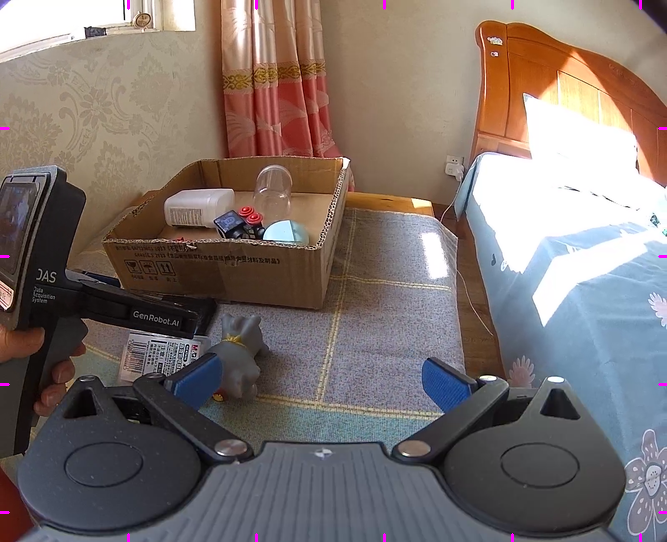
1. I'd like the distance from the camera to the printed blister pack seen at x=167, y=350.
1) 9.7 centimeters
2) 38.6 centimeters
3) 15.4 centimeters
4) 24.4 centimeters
4
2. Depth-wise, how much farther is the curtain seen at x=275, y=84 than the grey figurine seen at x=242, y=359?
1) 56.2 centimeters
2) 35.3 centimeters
1
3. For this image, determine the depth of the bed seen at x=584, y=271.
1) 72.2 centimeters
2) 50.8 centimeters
2
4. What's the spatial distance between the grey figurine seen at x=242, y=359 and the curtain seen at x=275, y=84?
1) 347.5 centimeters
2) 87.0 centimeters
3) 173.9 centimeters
2
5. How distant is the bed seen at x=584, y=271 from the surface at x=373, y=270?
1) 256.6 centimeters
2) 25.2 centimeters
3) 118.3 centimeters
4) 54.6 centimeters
4
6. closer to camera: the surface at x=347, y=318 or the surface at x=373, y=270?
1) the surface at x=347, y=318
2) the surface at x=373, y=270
1
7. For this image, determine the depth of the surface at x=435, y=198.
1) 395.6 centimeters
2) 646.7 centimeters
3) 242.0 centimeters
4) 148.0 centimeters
4
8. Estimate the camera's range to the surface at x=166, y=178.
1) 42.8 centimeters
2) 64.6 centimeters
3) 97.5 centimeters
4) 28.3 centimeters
2
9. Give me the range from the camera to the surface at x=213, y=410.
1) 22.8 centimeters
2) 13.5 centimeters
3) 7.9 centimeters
1
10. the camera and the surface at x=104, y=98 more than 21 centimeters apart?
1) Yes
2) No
1
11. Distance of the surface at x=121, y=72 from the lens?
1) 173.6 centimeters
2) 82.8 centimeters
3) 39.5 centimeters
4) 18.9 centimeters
3
